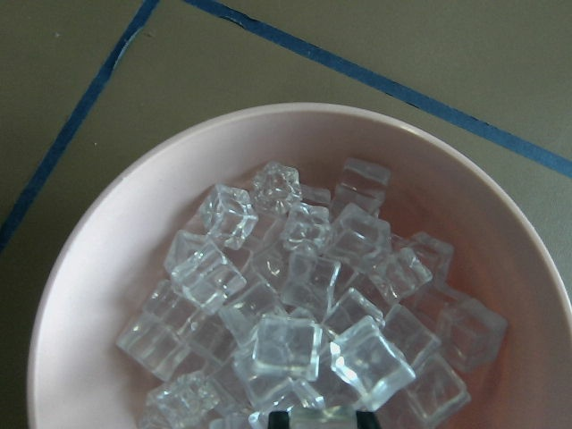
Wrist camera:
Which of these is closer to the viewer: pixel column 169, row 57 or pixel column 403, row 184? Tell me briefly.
Pixel column 403, row 184 is closer to the camera.
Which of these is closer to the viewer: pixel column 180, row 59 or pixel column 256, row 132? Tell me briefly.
Pixel column 256, row 132 is closer to the camera.
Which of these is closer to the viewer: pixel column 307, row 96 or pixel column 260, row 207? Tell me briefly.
Pixel column 260, row 207 is closer to the camera.
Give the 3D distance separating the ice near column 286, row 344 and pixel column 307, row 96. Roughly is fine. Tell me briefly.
The distance is about 6 inches.
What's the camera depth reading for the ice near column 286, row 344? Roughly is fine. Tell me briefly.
Estimated at 7 inches.
